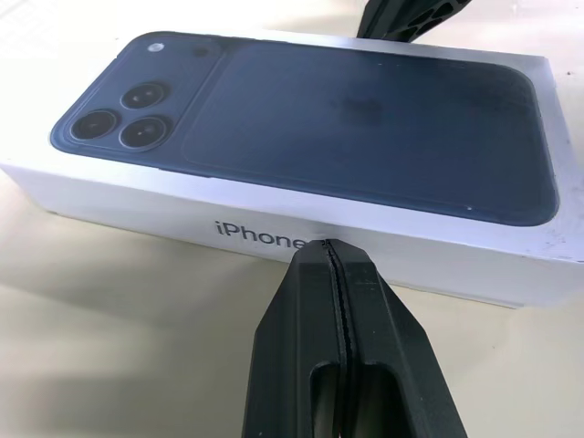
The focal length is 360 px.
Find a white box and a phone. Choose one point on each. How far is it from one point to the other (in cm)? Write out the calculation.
White box: pixel (505, 265), depth ~ 8.6 cm
Phone: pixel (252, 132), depth ~ 11.1 cm
Gap across the image ~ 7.4 cm
Depth gap = 11.1 - 8.6 = 2.5 cm
Straight-line distance = sqrt(gap across the image**2 + depth gap**2) = sqrt(7.4**2 + 2.5**2) = 7.8 cm
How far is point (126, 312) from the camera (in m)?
0.111
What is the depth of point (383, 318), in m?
0.064
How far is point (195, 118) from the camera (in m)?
0.114
